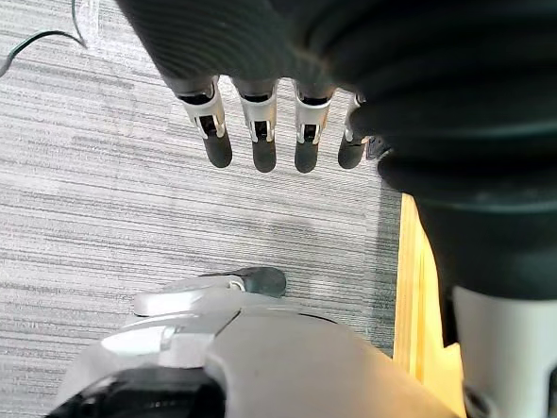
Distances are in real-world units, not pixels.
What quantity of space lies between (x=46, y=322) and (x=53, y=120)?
391 millimetres

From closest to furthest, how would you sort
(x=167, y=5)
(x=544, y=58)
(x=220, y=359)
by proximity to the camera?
(x=544, y=58) < (x=167, y=5) < (x=220, y=359)

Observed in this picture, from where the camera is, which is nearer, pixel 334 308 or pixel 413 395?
pixel 413 395

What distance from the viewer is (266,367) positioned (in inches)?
3.81

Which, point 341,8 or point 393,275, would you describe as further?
point 393,275

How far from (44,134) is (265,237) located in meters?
0.485

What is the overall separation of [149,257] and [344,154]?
52.0 centimetres

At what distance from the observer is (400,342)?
431 mm

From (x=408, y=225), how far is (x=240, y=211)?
0.333 m

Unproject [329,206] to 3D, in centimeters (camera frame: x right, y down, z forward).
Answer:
(11.7, -0.6, 63.9)

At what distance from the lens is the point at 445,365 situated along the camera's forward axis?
400 millimetres

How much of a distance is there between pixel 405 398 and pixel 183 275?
21.62 inches

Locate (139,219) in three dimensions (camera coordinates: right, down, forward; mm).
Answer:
(-277, 21, 585)

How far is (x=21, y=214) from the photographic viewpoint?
0.560 metres

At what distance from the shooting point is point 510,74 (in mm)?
40

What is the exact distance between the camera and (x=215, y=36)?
75 mm

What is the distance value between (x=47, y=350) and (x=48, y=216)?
242 millimetres

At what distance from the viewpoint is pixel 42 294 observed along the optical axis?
1.762 feet

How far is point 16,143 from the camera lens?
584 mm

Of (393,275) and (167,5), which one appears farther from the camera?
(393,275)

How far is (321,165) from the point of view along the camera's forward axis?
2.149ft

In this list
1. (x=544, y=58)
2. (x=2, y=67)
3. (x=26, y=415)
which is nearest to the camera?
(x=544, y=58)

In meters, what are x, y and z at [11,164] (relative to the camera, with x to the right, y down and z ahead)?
(-0.513, -0.085, 0.575)
